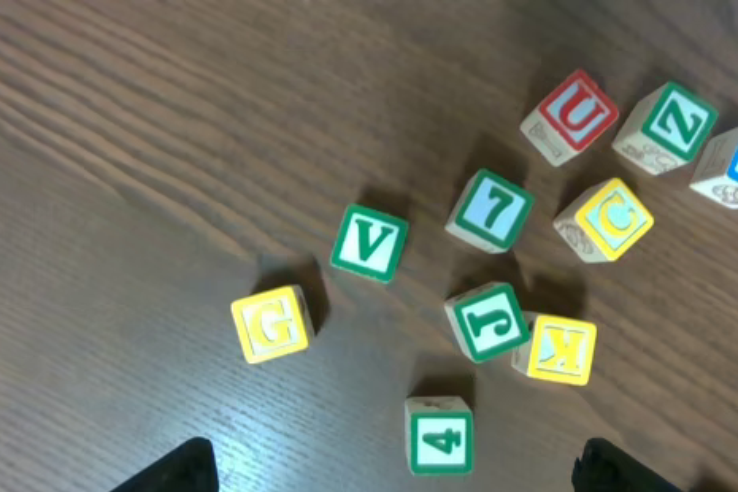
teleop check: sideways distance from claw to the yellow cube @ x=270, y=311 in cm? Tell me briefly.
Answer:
Around 5.6 centimeters to the left.
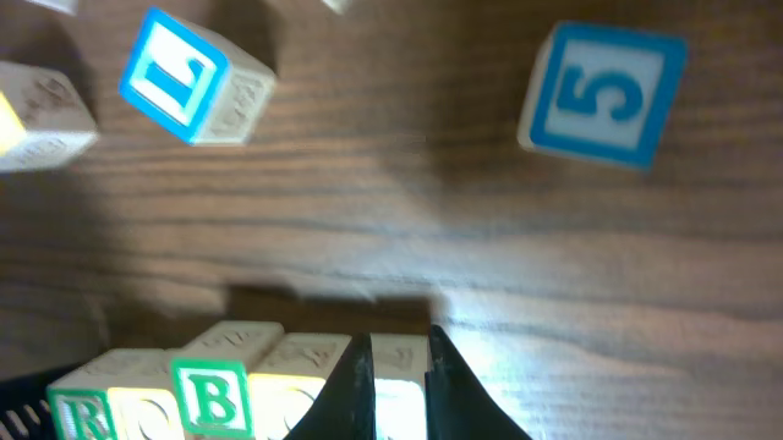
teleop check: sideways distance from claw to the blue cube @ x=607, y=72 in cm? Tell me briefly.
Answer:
Around 5.3 centimeters to the right.
